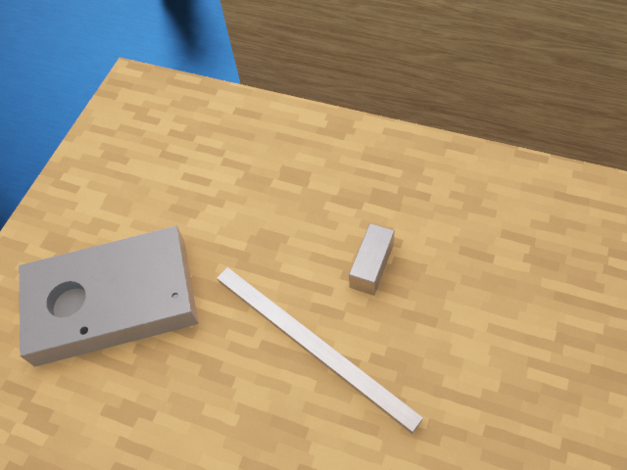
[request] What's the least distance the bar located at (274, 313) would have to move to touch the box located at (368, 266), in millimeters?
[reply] 67 mm.
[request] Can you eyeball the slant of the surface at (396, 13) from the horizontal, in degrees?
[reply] 90 degrees.
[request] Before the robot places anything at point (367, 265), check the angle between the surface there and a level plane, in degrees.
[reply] 0 degrees.
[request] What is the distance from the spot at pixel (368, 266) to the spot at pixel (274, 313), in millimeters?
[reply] 111 mm.
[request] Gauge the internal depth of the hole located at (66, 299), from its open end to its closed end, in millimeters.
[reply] 18 mm.
